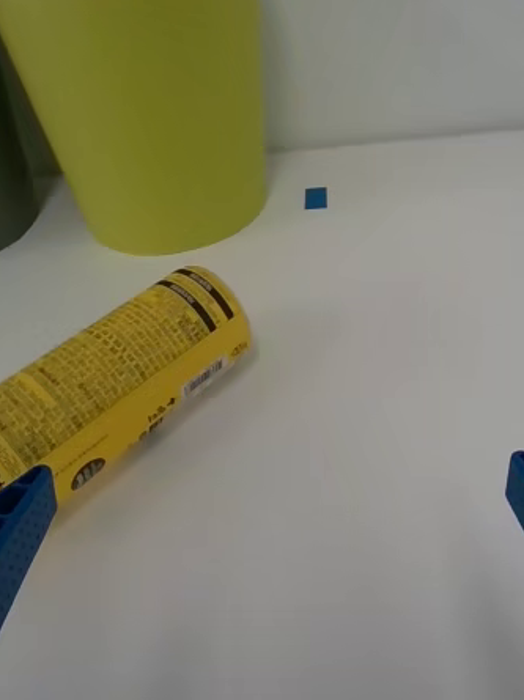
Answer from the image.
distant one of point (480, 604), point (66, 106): Point (66, 106).
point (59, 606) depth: 28 centimetres.
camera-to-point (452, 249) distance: 45 centimetres.
